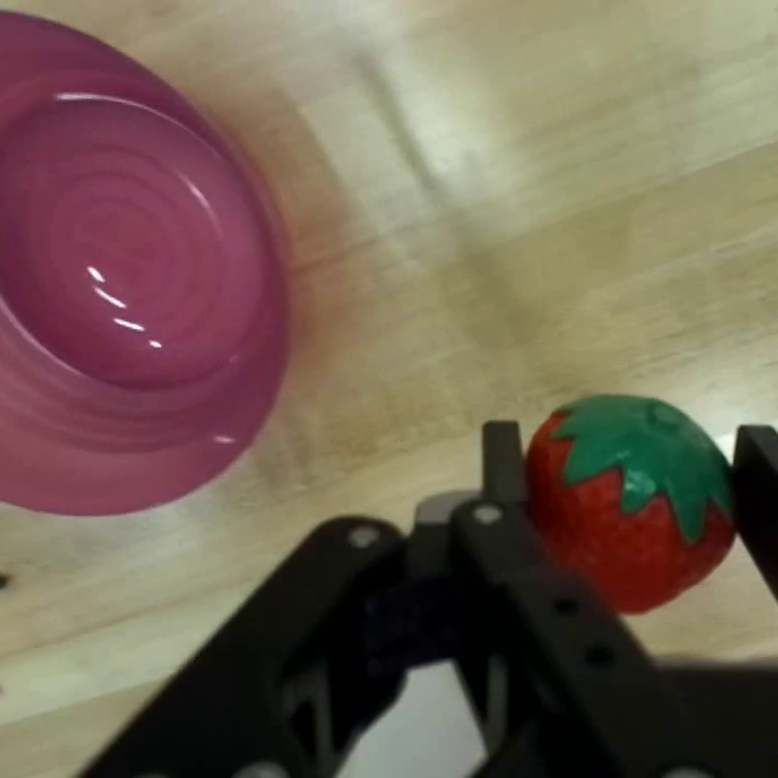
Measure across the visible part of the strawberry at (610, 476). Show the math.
True size ≈ 4.3 cm
Edges: (550, 416), (708, 573)
Size in pixels = √((708 − 550)² + (573 − 416)²) = 223 px
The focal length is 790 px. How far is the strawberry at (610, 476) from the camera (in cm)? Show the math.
Distance = focal length × true size / size in pixels = 790 × 4.3 / 223 = 15.2 cm
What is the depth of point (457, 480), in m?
0.25
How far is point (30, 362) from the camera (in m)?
0.24
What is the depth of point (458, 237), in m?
0.22
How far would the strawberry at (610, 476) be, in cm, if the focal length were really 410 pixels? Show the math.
Distance = focal length × true size / size in pixels = 410 × 4.3 / 223 = 7.9 cm
